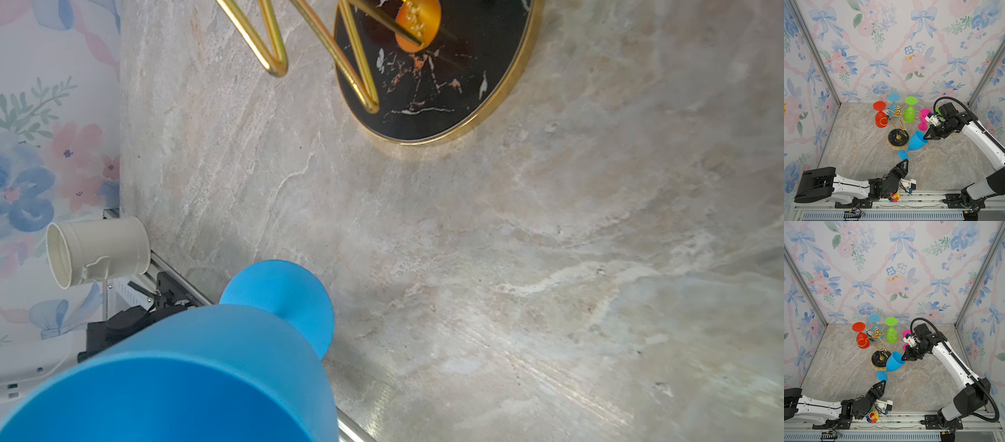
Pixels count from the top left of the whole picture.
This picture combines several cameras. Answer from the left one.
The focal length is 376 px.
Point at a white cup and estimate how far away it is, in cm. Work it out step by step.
Pixel: (97, 256)
Endpoints: (96, 220), (101, 280)
Apparent size = √((101 - 96)² + (280 - 220)²) = 60 px
True size ≈ 8.6 cm
Distance = focal length × true size / apparent size = 376 × 8.6 / 60 = 53.9 cm
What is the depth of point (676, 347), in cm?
22.5
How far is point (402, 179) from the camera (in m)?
0.318
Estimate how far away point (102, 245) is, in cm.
55.7
